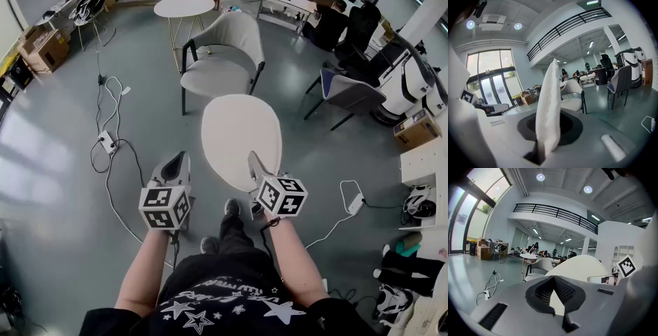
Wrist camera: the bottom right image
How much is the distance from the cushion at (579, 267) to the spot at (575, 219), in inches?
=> ~136.8 inches
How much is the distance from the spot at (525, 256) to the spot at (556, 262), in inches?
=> ~66.5 inches
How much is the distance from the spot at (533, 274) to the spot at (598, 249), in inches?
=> ~145.2 inches
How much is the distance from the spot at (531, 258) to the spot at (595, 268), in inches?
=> ~49.2 inches
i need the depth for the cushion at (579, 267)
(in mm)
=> It's about 223 millimeters away.
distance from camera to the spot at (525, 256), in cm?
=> 122.2 centimeters or so.
